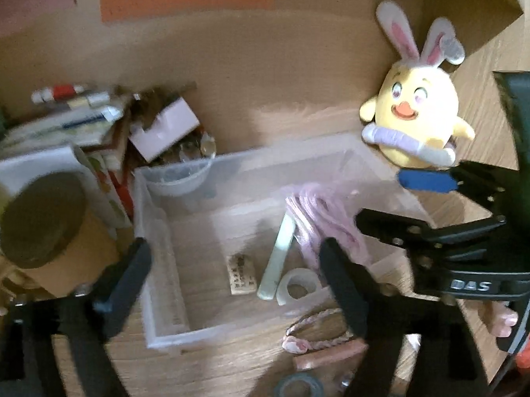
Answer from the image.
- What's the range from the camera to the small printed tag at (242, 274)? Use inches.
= 8.2
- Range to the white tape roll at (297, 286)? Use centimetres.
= 19.7
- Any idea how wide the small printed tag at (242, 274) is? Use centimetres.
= 2.5
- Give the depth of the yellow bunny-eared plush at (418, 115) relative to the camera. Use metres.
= 0.270
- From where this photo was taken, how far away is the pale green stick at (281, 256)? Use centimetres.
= 21.9
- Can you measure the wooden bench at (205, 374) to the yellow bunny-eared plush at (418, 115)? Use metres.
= 0.407
